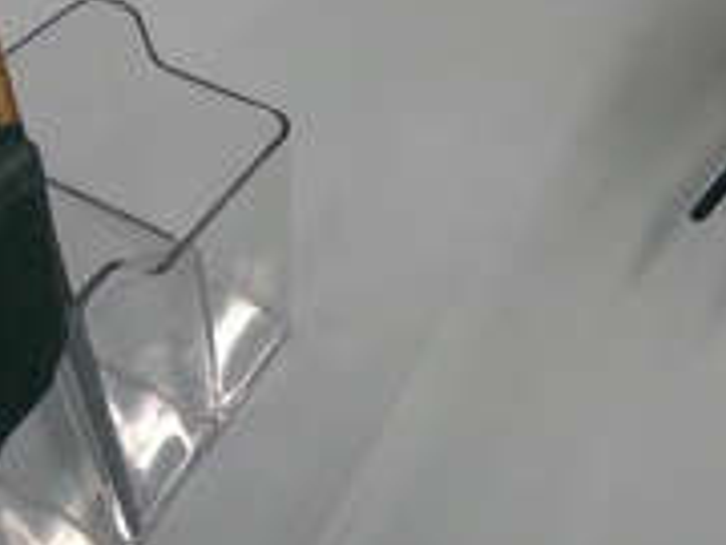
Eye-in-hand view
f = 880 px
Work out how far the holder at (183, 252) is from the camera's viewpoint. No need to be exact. 19 cm.
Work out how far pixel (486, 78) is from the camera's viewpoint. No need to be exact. 36 cm.
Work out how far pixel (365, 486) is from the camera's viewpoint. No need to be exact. 25 cm.
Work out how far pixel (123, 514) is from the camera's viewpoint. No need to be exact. 22 cm.
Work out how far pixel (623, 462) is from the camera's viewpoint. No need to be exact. 26 cm.
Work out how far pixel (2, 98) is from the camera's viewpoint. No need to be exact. 20 cm.
